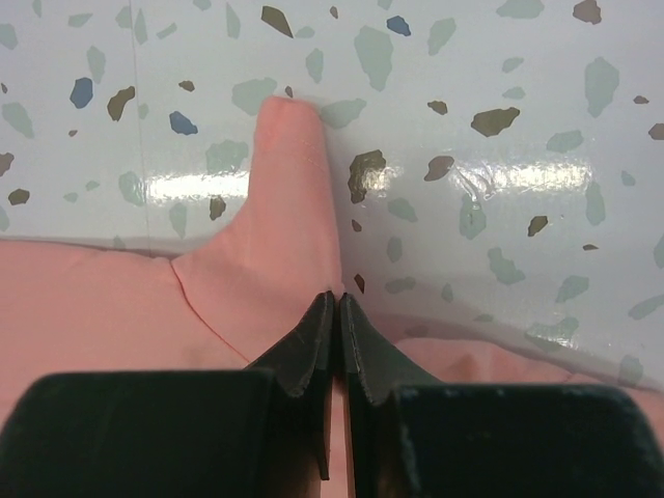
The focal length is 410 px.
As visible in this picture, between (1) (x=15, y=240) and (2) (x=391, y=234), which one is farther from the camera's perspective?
(1) (x=15, y=240)

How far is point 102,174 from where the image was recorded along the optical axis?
0.207 meters

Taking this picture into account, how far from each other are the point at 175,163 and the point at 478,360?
0.169 metres

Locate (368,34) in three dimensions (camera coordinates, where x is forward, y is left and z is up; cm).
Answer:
(17.4, -1.2, 9.5)

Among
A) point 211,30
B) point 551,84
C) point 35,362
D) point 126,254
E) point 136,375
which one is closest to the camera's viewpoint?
point 136,375

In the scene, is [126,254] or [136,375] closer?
[136,375]

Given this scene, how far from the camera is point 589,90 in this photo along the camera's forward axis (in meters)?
0.162

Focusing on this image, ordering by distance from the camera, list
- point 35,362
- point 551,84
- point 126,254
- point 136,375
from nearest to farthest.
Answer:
point 136,375, point 551,84, point 126,254, point 35,362

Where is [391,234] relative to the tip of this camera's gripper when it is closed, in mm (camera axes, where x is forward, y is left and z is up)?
(36, -25, 27)

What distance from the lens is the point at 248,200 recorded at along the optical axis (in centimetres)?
18.7

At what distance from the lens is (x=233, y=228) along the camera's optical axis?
7.56 inches

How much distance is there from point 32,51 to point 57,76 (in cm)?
1.8

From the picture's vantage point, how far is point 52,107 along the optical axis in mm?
206

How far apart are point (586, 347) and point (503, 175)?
3.29 inches

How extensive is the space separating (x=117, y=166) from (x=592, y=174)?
22.0cm

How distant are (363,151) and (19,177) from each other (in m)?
0.185

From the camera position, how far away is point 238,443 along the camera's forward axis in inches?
1.20

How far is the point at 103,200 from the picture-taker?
0.685 feet

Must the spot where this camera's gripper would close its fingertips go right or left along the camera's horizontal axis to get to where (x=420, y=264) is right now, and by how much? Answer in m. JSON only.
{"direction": "right", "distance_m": 0.038}

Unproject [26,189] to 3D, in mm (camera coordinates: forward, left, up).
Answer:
(216, 168, 35)

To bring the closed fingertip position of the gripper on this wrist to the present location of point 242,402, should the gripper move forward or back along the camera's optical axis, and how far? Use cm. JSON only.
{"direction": "back", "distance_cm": 11.7}

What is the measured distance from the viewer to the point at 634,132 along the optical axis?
16.2 centimetres

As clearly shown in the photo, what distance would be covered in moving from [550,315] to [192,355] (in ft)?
0.563

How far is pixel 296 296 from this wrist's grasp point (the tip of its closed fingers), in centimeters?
3.8

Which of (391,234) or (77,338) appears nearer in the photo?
(391,234)

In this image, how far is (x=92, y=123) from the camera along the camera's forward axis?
203 mm

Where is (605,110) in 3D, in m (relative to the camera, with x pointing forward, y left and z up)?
(0.162, -0.107, 0.058)
